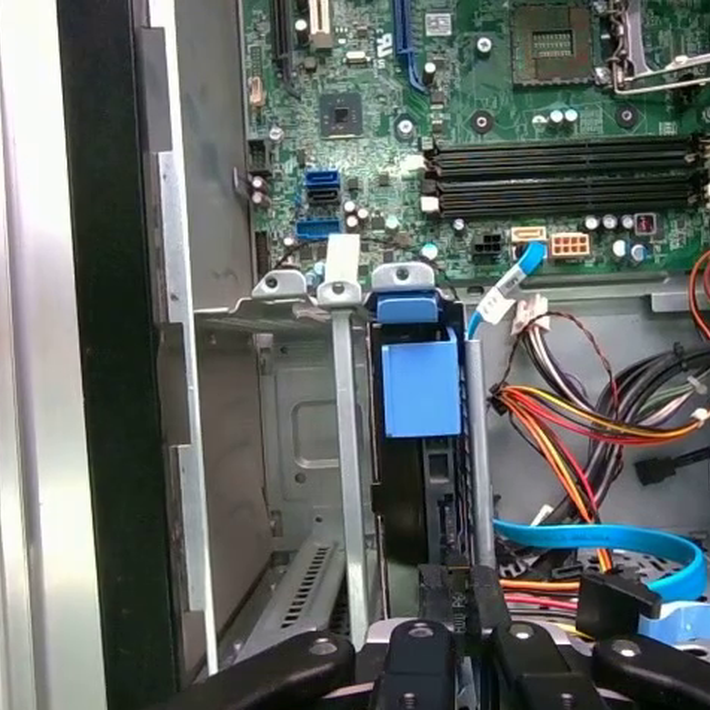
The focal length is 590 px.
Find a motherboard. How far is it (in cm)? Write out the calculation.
Position in the image: (455, 133)
Endpoints: (249, 141), (709, 141)
Size in the image = 709 - 249 = 460 px
Real size: about 22.8 cm
Depth = focal length * real size / size in the image = 590 * 22.8 / 460 = 29.2 cm
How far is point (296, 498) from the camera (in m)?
0.322
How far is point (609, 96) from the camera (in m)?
0.302
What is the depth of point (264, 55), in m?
0.300
